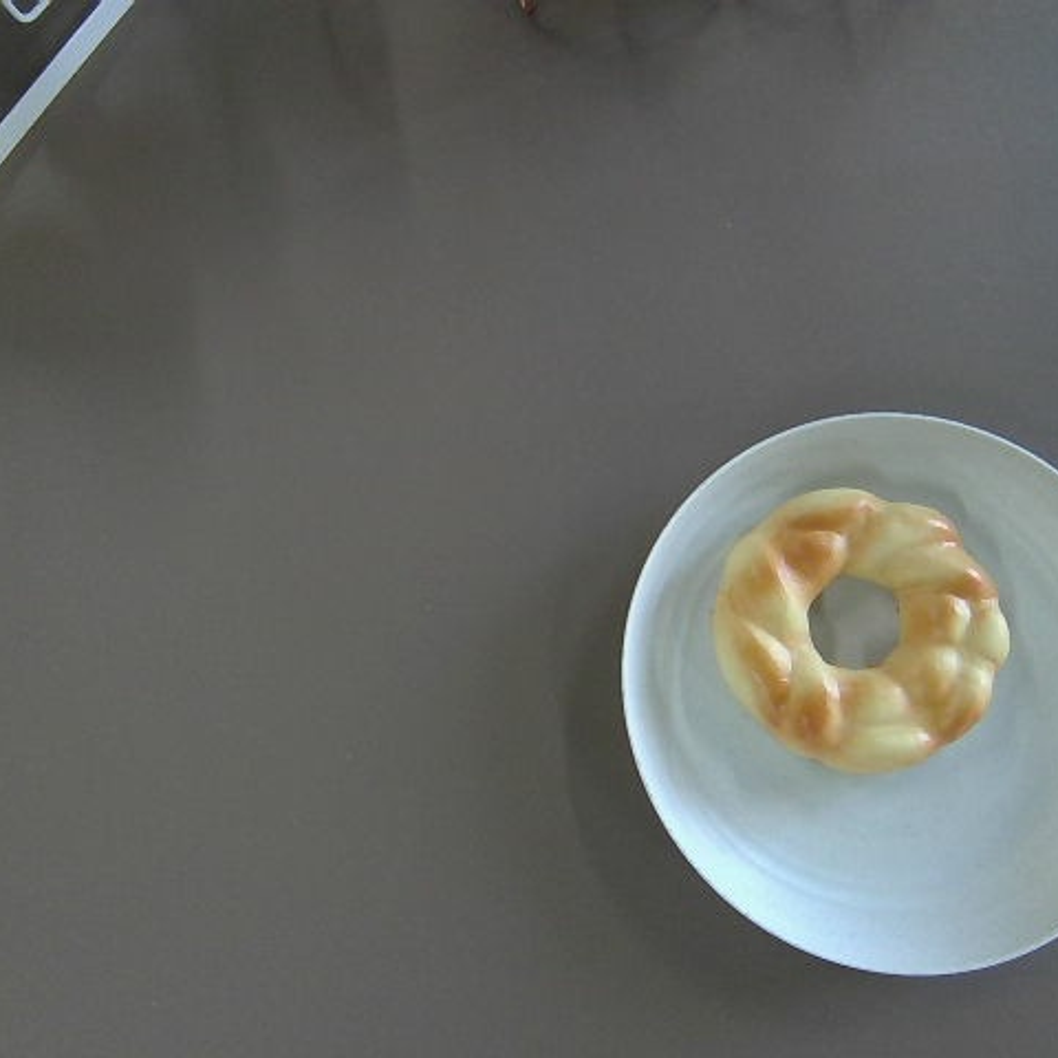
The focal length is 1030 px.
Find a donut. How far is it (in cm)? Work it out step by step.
Pixel: (878, 717)
Opposite edges: (775, 512), (940, 749)
Size in pixels = √((940 − 775)² + (749 − 512)²) = 289 px
Actual size ≈ 10.1 cm
Distance from the camera = focal length × actual size / size in pixels = 1030 × 10.1 / 289 = 36.0 cm
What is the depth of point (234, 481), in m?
0.41
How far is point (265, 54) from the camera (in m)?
0.45
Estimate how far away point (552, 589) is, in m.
0.40
